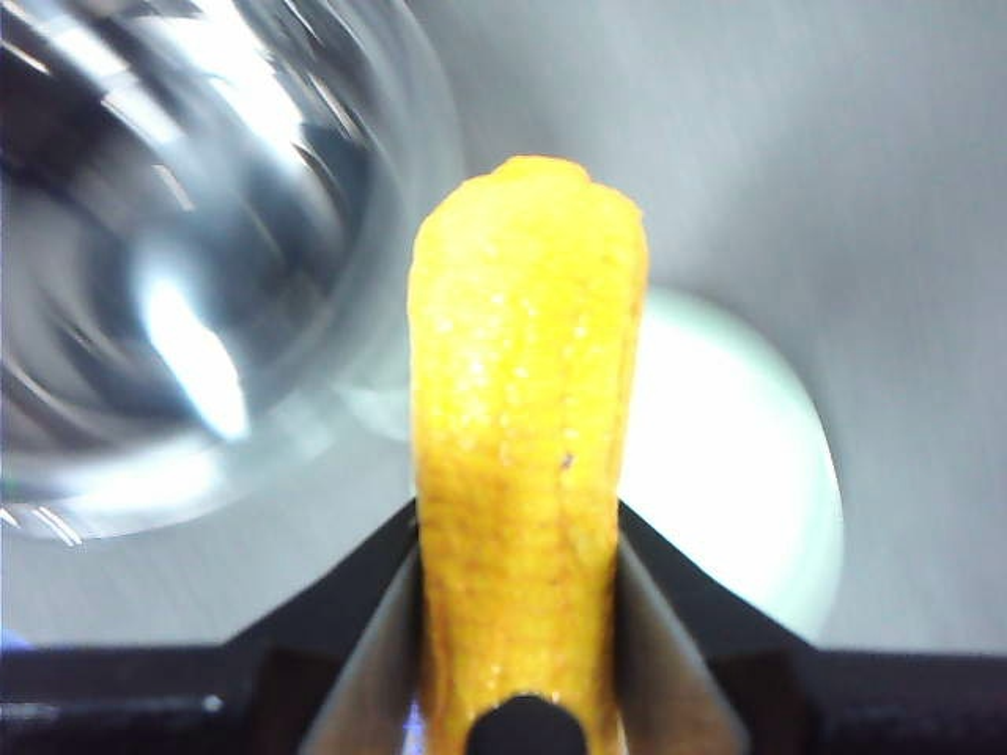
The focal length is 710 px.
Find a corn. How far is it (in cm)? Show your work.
Location: (527, 472)
Opposite edges: (414, 455), (620, 455)
Span in pixels = 620 - 414 = 206 px
Physical span: about 2.9 cm
Distance from the camera = focal length * physical span / span in pixels = 710 * 2.9 / 206 = 10.0 cm
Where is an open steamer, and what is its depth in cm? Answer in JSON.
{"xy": [156, 269], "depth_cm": 32.5}
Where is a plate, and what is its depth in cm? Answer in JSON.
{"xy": [757, 456], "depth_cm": 36.0}
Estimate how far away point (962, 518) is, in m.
0.37
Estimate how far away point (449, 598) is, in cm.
9.8
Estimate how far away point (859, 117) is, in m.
0.38
